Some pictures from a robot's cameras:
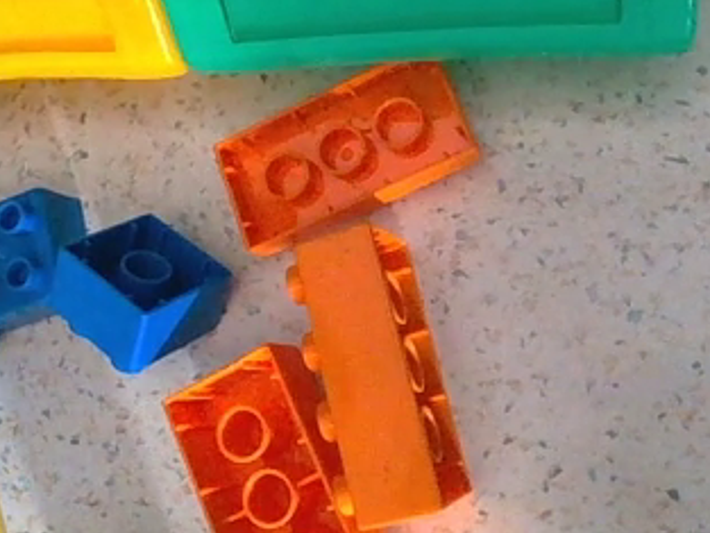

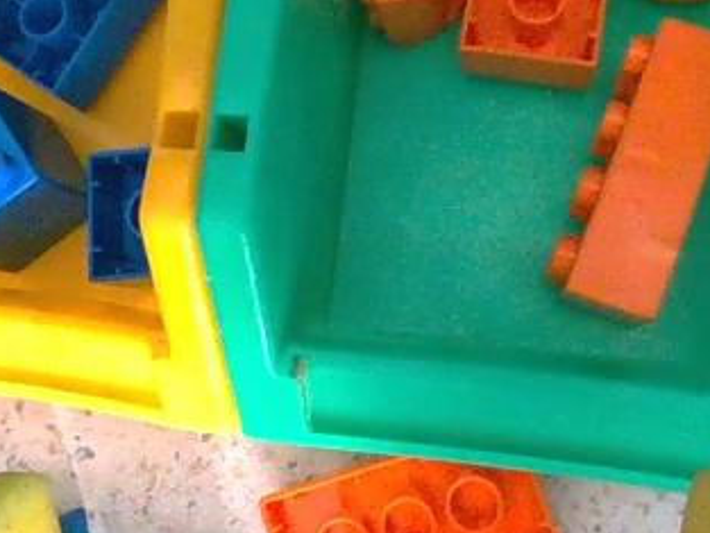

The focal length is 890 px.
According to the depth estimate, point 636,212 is 18.4 cm from the camera.
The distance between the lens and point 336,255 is 22.4 cm.
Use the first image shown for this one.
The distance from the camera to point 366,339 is 19.5 cm.
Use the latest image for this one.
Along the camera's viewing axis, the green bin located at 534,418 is 17.9 cm out.
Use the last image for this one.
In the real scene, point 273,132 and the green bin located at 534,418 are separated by 7.6 cm, point to point.
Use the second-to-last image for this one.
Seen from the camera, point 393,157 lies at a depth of 22.4 cm.
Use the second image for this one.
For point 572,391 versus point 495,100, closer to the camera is point 572,391.
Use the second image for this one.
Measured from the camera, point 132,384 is 19.6 cm away.
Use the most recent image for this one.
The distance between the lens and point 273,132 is 16.1 cm.
